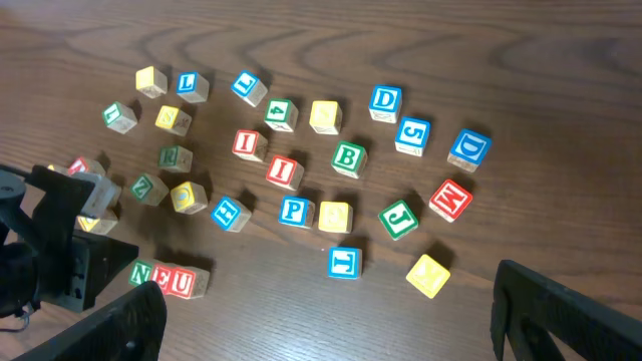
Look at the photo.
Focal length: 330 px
Tell me how wide the block near column 468, row 150 is. Measure in cm.
3.1
Distance of the yellow cube near column 428, row 275 relative to the block near column 468, row 150? Measure in cm.
12.8
